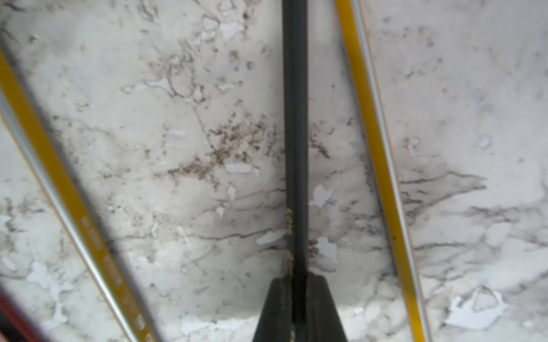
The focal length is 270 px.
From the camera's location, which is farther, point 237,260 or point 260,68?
point 237,260

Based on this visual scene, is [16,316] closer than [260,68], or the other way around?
[260,68]

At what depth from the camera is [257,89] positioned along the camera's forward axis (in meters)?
0.08

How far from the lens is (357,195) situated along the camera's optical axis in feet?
0.31

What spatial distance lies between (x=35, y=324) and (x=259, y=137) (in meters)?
0.10

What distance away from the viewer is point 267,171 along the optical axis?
9.0 cm

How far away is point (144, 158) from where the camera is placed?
88 millimetres

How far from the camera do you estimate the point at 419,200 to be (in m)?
0.10

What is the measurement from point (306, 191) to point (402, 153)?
36mm

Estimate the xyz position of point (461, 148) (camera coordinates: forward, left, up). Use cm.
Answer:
(8.9, -6.5, 0.7)

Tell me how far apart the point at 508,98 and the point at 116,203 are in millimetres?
135

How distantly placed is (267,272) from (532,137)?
0.10 metres

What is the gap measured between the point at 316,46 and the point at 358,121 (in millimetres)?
26

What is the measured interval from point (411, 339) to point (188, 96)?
12.3 centimetres

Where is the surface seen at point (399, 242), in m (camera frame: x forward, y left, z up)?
(0.098, -0.046, -0.024)

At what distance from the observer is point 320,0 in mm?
74

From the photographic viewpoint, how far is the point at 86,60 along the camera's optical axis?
0.258 ft

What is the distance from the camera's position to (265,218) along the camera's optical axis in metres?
0.10

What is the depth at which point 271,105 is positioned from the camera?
0.274 feet

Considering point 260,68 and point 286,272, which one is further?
point 286,272

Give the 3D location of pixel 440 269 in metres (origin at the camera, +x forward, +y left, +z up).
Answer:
(0.104, -0.065, -0.035)
